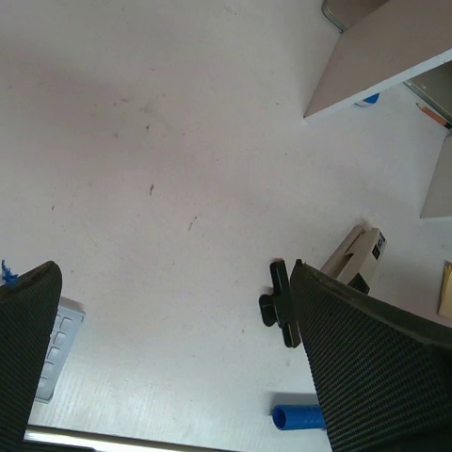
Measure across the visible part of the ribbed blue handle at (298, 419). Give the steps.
Physical size ≈ 2.3 cm
Edges: (298, 405), (298, 428)
Size in the image = 428 - 405 = 23 px
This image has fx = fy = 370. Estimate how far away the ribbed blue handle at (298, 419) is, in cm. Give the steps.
Depth = focal length × physical size / size in the image = 370 × 2.3 / 23 = 37.0 cm
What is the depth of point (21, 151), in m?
0.33
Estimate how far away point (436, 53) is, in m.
0.31
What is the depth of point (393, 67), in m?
0.36
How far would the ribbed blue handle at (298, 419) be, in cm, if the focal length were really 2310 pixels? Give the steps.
Depth = focal length × physical size / size in the image = 2310 × 2.3 / 23 = 231.0 cm
